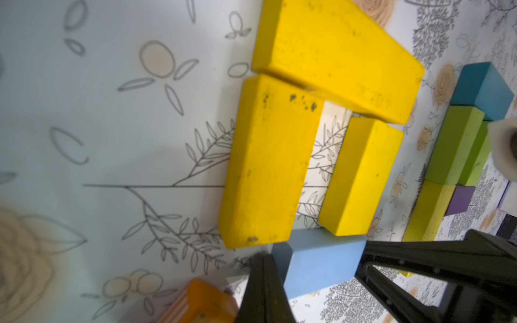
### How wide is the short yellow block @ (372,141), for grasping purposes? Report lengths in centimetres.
My estimate is 3.1 centimetres.

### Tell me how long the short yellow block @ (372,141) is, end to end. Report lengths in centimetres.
Roughly 5.9 centimetres.

